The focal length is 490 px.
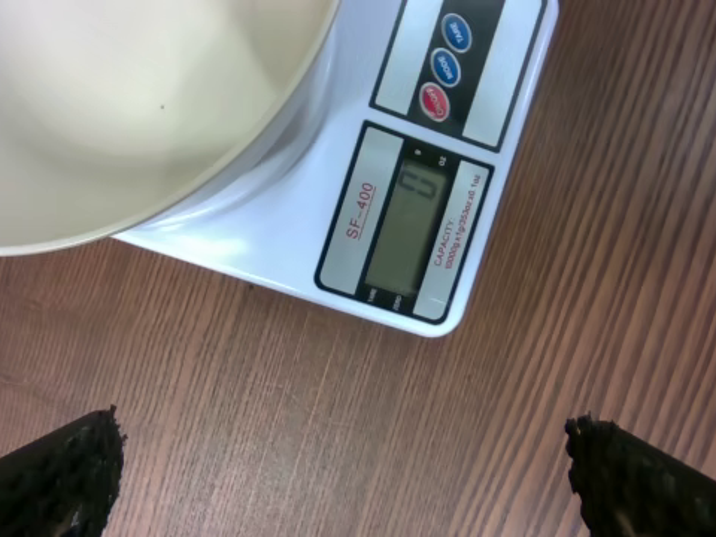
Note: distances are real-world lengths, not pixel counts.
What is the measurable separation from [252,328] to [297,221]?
0.06m

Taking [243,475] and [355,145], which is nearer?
[355,145]

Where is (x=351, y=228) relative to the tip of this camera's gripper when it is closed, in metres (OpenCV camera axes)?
(-0.002, -0.049, 0.094)

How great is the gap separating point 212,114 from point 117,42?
4.5cm

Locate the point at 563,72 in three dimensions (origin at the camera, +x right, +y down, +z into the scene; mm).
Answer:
(88, -85, 208)

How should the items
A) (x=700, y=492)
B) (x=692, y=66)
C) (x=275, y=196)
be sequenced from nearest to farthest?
1. (x=700, y=492)
2. (x=275, y=196)
3. (x=692, y=66)

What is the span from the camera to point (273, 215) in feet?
0.61

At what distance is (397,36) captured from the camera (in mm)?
187

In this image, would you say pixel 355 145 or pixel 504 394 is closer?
pixel 355 145

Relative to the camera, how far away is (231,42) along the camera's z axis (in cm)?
17.8

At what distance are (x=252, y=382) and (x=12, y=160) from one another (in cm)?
12.3

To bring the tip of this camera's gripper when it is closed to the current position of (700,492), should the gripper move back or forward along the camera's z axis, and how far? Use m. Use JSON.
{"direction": "back", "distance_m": 0.028}

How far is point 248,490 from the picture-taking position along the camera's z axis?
0.21 meters

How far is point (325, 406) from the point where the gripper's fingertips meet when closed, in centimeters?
12.0

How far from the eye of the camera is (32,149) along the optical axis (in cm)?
17.0

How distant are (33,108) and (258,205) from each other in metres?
0.09

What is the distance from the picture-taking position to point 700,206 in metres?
0.21

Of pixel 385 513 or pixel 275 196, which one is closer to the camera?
pixel 275 196

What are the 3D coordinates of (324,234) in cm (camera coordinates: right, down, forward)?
(-1.3, -1.3, 18.8)

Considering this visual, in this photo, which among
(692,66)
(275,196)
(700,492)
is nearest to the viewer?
(700,492)

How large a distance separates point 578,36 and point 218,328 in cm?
20.1

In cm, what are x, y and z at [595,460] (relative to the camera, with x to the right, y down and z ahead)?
(4.6, 3.7, 9.2)

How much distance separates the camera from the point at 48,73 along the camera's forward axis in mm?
177

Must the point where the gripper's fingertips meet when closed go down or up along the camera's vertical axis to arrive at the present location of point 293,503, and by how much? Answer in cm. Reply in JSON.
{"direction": "down", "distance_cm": 6.9}

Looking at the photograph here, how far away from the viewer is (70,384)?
212 mm

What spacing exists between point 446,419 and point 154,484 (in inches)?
5.20

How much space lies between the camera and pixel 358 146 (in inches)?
7.40
